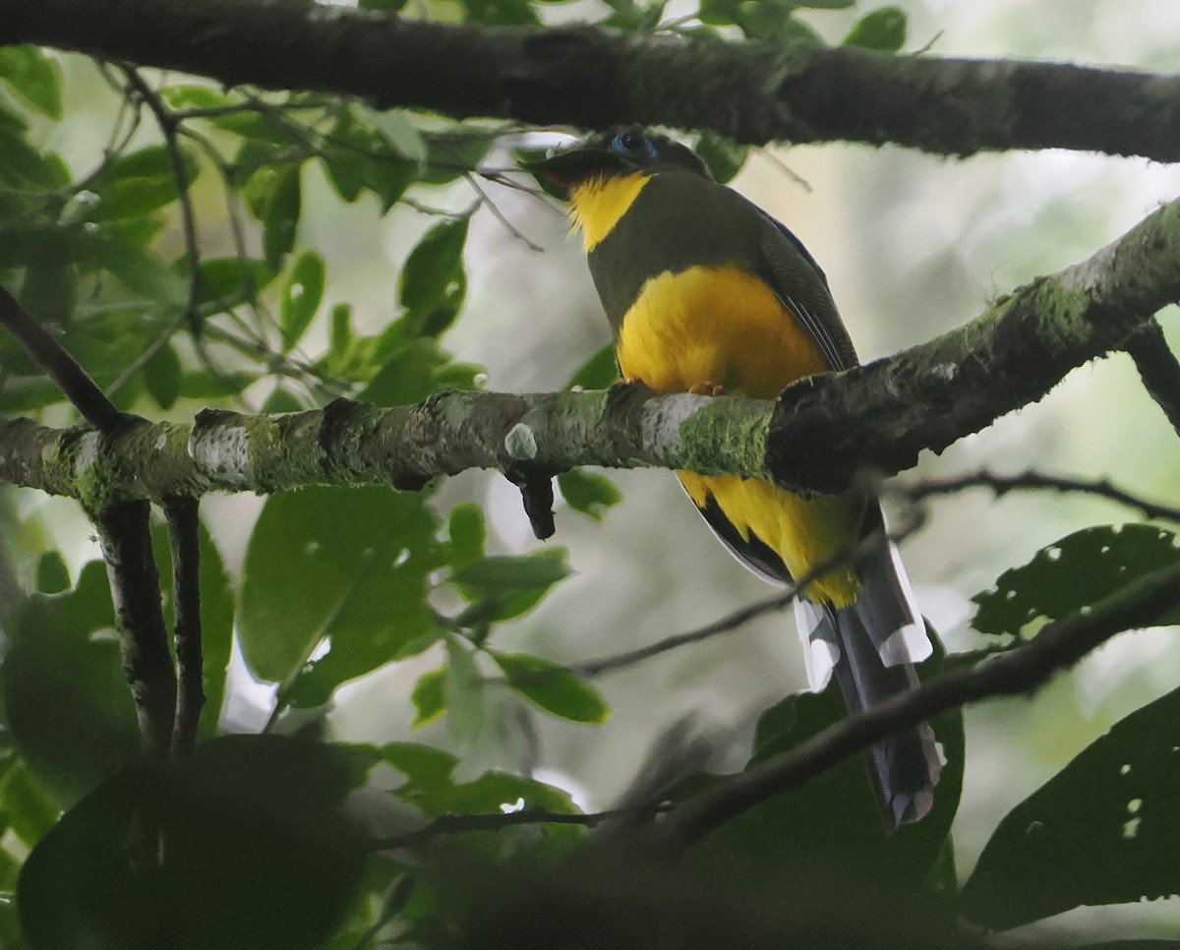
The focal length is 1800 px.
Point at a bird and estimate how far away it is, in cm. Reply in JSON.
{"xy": [751, 342], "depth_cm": 63.2}
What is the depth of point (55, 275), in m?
0.616
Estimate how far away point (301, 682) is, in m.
0.502
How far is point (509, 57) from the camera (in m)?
0.501
